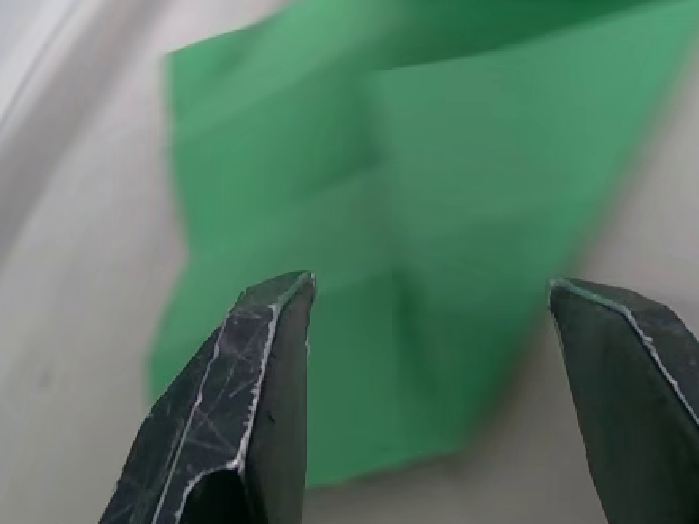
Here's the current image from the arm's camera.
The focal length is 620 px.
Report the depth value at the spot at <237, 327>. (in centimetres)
7.5
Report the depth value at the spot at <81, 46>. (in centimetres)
30.2
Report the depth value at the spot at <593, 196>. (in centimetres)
10.5
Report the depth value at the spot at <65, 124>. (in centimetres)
27.6
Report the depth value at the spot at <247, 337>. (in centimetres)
7.4
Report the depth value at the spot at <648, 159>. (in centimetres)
10.8
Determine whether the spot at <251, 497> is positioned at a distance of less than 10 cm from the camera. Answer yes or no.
Yes
